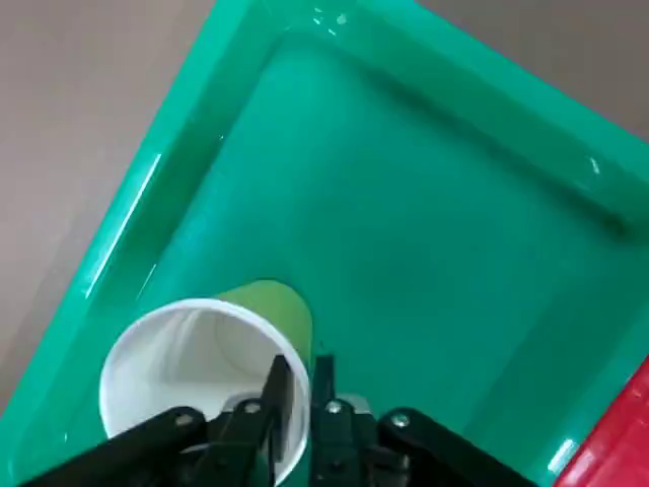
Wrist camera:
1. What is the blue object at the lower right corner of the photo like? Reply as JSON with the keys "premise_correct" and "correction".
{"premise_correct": false, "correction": "The object at the lower right corner is red, not blue."}
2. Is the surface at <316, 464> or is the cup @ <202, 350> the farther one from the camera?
Of the surface at <316, 464> and the cup @ <202, 350>, the camera is farther from the cup @ <202, 350>.
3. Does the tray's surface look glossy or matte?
Glossy, with bright reflections
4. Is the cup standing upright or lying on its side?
Lying on its side
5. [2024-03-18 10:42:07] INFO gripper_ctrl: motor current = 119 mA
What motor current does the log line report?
119 mA
